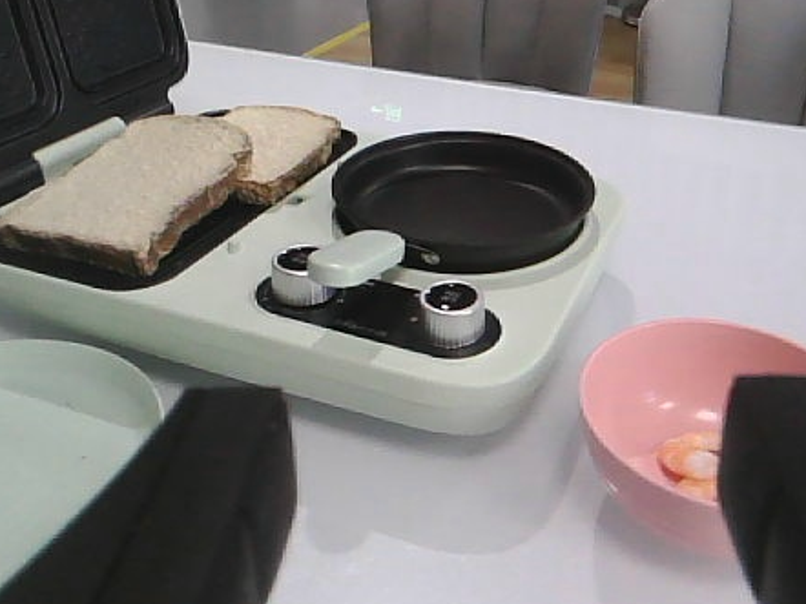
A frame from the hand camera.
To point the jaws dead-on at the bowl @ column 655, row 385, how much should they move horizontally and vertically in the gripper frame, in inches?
3.1 to the right, 6.8 down
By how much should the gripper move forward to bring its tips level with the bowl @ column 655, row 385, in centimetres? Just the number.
29.0
